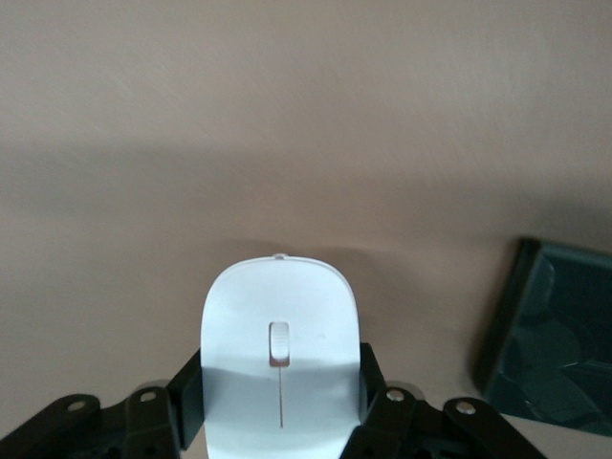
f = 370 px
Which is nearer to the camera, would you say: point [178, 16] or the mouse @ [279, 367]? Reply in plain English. Of point [178, 16] and the mouse @ [279, 367], the camera is closer to the mouse @ [279, 367].
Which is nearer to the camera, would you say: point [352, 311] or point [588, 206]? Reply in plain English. Of point [352, 311] and point [588, 206], the camera is closer to point [352, 311].
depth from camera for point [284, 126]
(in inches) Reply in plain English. The photo places point [284, 126] at a depth of 6.3 in.
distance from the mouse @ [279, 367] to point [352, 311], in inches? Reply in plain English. As the crow flies, the mouse @ [279, 367] to point [352, 311] is 1.2 in.
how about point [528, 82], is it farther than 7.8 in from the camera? No
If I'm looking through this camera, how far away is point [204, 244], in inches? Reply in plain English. Point [204, 244] sits 6.8 in from the camera.
